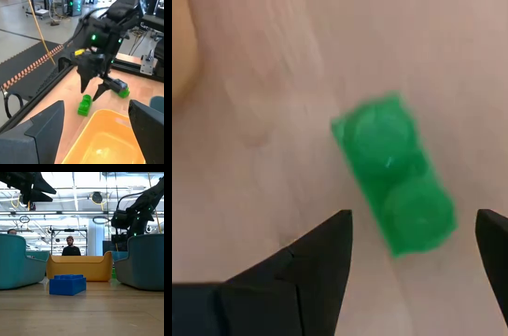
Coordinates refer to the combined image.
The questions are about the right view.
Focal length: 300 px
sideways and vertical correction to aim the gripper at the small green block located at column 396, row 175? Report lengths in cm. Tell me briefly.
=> Translate 0.6 cm to the left and 1.2 cm up.
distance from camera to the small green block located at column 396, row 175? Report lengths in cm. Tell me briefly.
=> Its depth is about 11.9 cm.
